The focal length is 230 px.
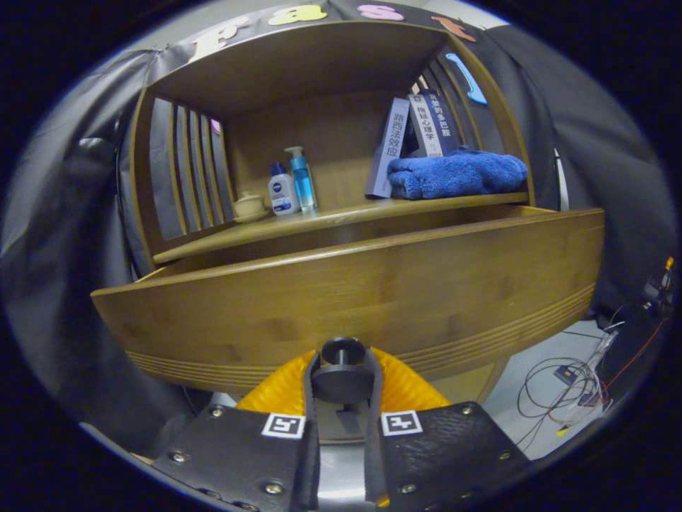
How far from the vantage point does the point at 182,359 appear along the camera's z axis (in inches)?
6.21

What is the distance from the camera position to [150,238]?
0.26 m

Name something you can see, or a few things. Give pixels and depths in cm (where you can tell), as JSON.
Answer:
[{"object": "wooden drawer", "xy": [354, 291], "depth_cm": 13.9}, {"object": "dark round drawer knob", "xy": [342, 354]}, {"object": "worktop", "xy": [339, 213], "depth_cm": 25.1}]

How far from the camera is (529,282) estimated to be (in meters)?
0.14

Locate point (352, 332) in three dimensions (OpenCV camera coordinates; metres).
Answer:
(0.007, 0.058, 0.146)

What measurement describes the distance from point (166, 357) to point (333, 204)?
0.53m

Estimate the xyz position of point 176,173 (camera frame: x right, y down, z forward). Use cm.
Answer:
(-30.9, -18.2, 33.0)

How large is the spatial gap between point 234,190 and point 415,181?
50.4 cm

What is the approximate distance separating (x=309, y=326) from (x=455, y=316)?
0.331 feet

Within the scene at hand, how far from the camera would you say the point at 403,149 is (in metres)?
0.45

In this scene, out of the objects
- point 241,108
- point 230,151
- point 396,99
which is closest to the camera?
point 396,99

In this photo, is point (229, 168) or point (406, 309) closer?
point (406, 309)

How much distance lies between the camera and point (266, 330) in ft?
0.48

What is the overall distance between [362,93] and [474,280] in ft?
2.11

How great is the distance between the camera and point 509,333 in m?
0.15

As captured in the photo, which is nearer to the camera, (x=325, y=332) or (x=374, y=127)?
(x=325, y=332)

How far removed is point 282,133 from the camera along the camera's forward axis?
532 millimetres

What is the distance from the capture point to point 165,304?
0.473 feet
